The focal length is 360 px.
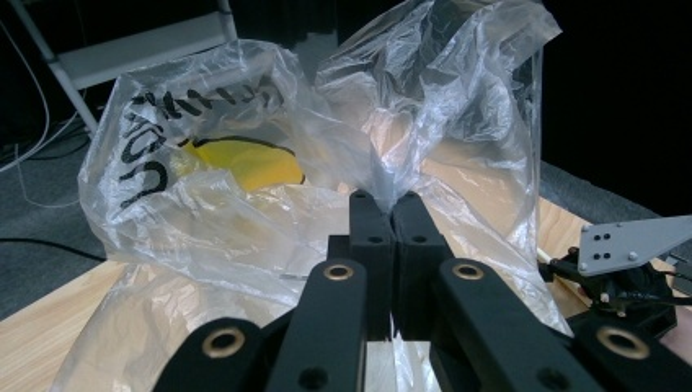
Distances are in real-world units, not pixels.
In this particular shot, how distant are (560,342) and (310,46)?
2.423 m

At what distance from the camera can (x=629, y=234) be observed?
282 millimetres

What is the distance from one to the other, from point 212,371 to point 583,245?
1.087ft

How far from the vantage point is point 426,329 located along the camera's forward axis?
3.23 inches

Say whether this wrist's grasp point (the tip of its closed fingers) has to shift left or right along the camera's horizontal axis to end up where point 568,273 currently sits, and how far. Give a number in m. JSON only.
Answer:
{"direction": "right", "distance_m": 0.215}

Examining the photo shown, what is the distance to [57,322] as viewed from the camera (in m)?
0.377

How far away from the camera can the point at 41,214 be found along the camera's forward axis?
1.317 m

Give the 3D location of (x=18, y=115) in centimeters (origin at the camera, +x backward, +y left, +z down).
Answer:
(-151.4, 141.1, -35.0)

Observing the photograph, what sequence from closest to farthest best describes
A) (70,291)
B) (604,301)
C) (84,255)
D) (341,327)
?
(341,327) → (604,301) → (70,291) → (84,255)

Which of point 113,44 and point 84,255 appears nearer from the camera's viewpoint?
point 84,255

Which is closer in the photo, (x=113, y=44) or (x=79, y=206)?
(x=79, y=206)

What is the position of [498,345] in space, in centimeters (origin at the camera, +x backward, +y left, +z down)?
(-5.3, -2.3, 2.2)

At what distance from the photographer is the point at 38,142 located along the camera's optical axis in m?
1.571

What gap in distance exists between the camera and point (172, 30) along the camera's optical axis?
5.254ft

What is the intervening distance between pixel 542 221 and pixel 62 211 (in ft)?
5.194

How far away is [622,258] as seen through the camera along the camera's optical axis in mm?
276

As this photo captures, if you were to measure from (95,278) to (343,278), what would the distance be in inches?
18.08

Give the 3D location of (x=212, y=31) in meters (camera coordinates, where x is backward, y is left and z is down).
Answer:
(-1.712, 0.649, -0.800)

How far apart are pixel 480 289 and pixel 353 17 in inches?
74.10

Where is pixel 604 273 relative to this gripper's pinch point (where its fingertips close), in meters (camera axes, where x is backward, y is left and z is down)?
(-0.171, -0.200, 0.055)

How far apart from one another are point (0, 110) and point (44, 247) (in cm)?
71.4

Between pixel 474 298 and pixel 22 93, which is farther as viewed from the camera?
pixel 22 93

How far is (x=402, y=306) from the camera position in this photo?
8.1 centimetres

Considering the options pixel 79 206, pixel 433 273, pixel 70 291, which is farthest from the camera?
pixel 79 206

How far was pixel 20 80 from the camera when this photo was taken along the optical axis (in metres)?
1.432

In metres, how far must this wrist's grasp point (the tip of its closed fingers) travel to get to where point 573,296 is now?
0.376

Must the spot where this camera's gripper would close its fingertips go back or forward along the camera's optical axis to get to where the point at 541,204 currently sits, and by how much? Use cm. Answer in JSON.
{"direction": "forward", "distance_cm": 37.8}
